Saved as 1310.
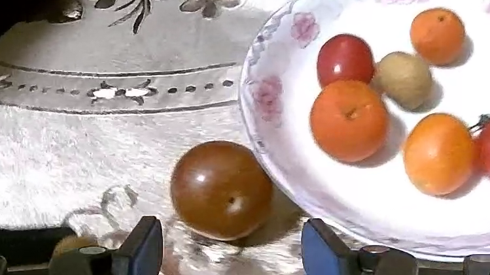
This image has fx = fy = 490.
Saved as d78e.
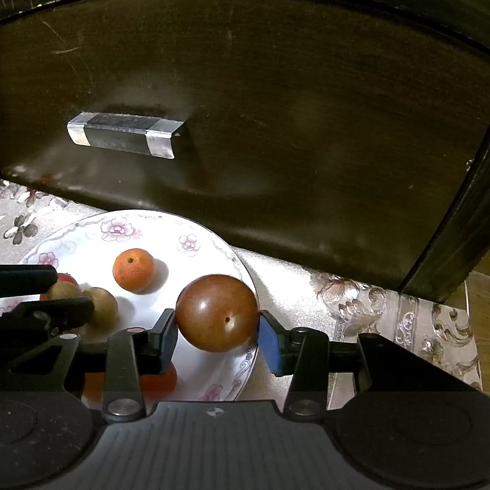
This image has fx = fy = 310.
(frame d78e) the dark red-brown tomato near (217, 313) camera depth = 5in
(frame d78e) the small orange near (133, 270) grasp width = 1in
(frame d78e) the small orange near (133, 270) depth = 8in
